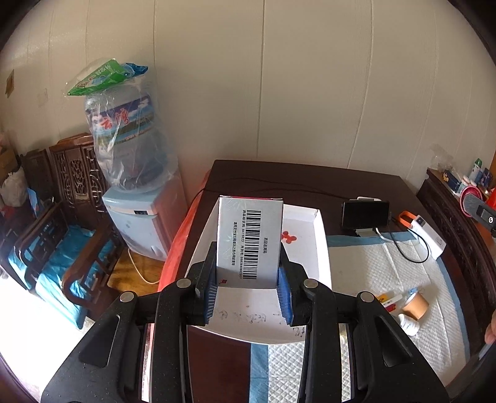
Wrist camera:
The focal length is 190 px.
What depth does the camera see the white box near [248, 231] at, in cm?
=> 9.2 cm
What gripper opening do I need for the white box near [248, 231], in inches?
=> 1.2 in
